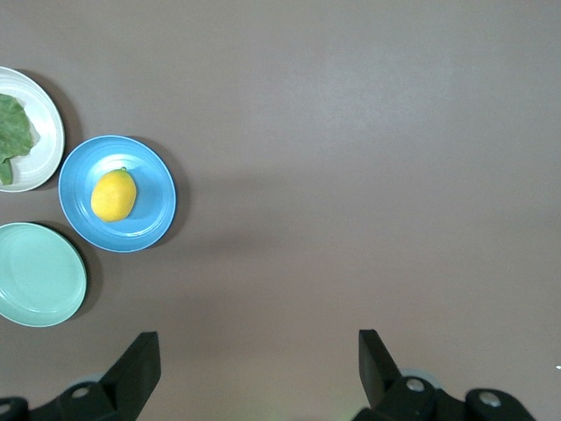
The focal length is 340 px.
Which object is physically narrower, the lemon or the blue plate at (103, 153)?
Answer:
the lemon
what move in the camera's directions, left/right, up/down and forward/back, gets the blue plate at (103, 153) to where the lemon at (114, 196) is?
Answer:
right 0.044 m, down 0.076 m, back 0.051 m
The lemon is where the green wrinkly lettuce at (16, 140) has to end up. Which way does it move, left or right?
Answer:
right
